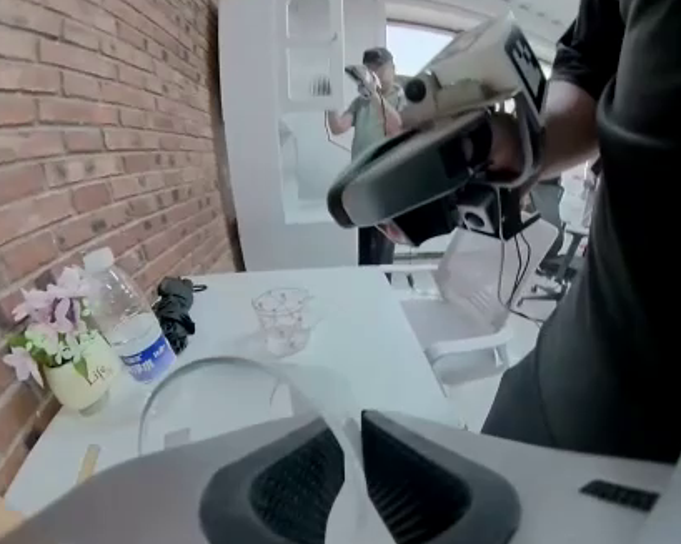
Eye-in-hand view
**How much farther than the spot at pixel 180,190 is the spot at pixel 233,75 from the camera?**
Approximately 152 millimeters.

**The spot at pixel 180,190 from the spot at pixel 165,237, distance?**
About 206 millimeters.

**What distance separates the spot at pixel 325,326 from the camera?**
The spot at pixel 325,326 sits about 470 millimeters away.

